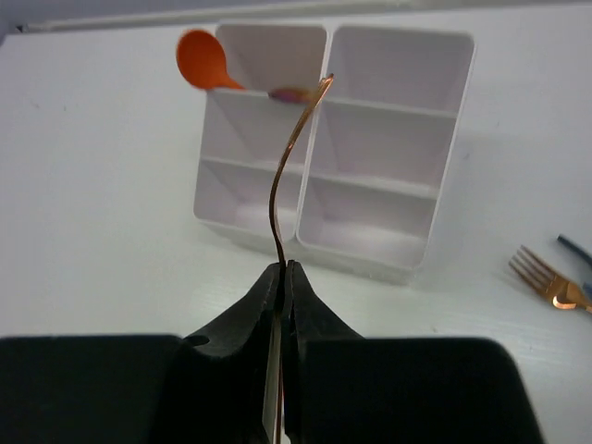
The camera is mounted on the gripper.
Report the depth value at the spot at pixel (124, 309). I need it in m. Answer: 0.366
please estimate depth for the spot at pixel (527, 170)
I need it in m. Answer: 0.323
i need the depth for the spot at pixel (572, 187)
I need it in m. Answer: 0.310
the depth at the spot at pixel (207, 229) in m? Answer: 0.377
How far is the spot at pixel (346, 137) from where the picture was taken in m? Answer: 0.282
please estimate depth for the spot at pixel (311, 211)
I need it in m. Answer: 0.290
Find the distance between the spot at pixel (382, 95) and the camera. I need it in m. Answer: 0.262
